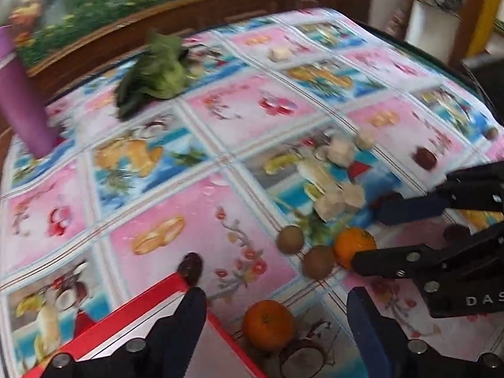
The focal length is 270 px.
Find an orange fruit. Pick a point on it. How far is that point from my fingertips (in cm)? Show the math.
Where the fingertips would meet: at (274, 294), depth ~ 13.1 cm
Orange fruit: at (353, 240), depth ~ 18.7 cm
Ahead = object depth - fingertip depth = 18.7 - 13.1 = 5.6 cm
Right of the fingertips ~ 5.5 cm
Down from the fingertips ~ -2.3 cm
Straight-line distance = sqrt(ahead**2 + right**2 + down**2) = sqrt(5.6**2 + 5.5**2 + (-2.3)**2) = 8.2 cm
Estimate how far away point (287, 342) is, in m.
0.176
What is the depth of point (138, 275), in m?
0.201
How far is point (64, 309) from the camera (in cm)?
17.9
